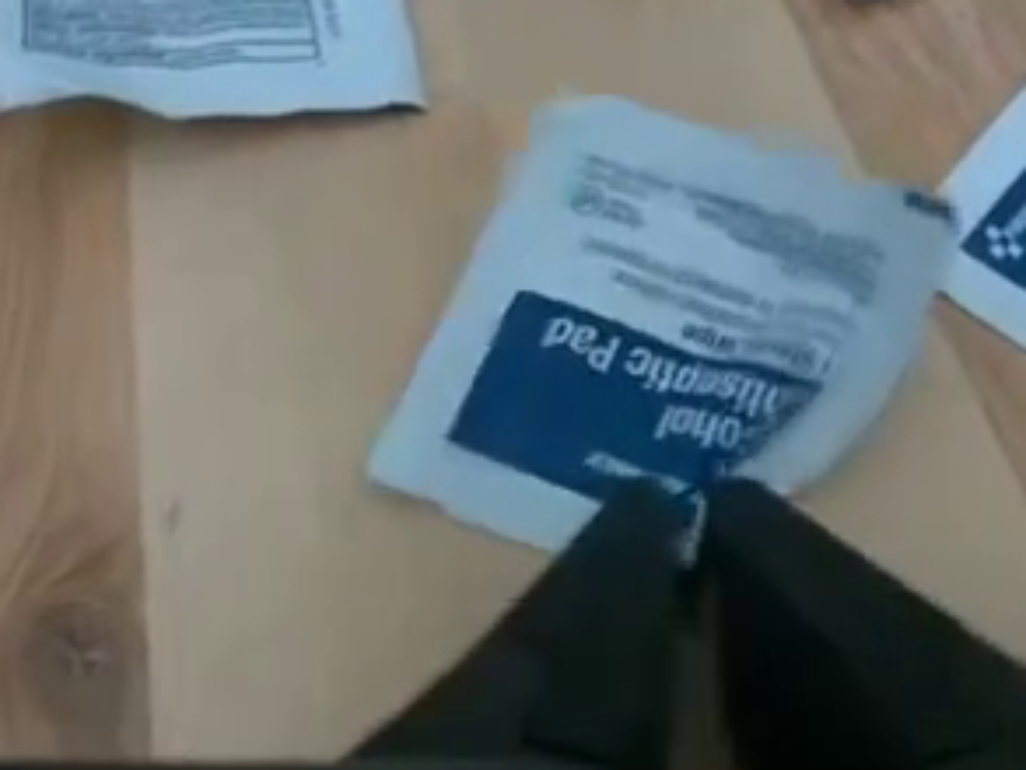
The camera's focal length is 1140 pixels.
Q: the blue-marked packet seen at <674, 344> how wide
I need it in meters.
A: The breadth of the blue-marked packet seen at <674, 344> is about 0.039 m.
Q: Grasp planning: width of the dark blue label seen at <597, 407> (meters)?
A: The dark blue label seen at <597, 407> measures 0.015 m across.
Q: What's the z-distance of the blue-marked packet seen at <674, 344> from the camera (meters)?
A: The scene depth at the blue-marked packet seen at <674, 344> is 0.105 m.
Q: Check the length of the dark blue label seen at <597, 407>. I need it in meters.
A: The true length of the dark blue label seen at <597, 407>, not its pixel size, is 0.025 m.
